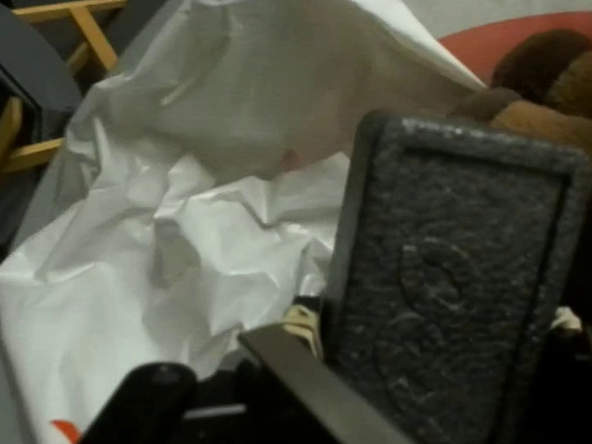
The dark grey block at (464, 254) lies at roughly 5in from the camera.
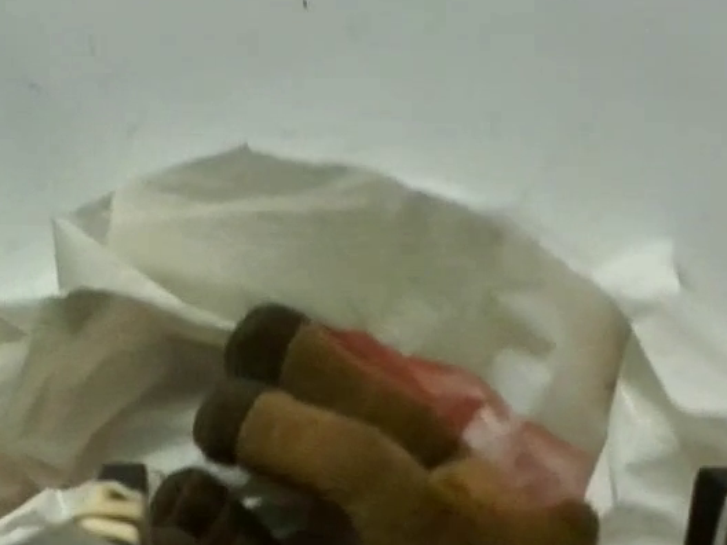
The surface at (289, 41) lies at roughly 13in from the camera.
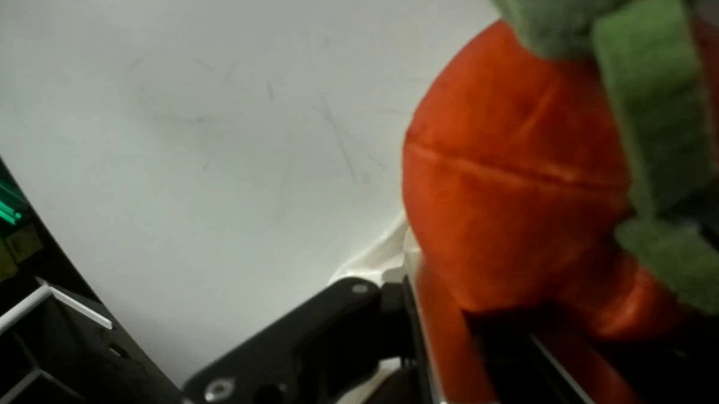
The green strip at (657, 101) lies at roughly 3in from the camera.
